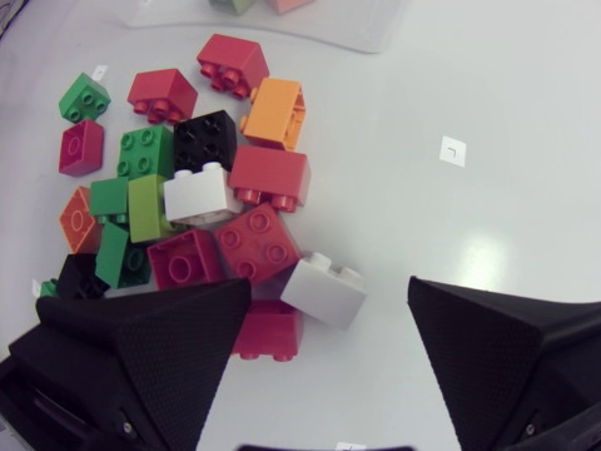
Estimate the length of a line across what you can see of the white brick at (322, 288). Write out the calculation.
Real span ≈ 3.2 cm
Endpoints: (291, 273), (360, 307)
Span in the image = sqrt((360 - 291)^2 + (307 - 273)^2) = 77 px
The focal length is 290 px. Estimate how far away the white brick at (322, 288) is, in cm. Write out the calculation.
Depth = focal length * real span / span in the image = 290 * 3.2 / 77 = 12.1 cm
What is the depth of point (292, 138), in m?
0.146
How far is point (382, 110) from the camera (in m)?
0.155
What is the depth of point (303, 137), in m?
0.153
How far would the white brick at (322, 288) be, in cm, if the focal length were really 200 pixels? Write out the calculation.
Depth = focal length * real span / span in the image = 200 * 3.2 / 77 = 8.3 cm
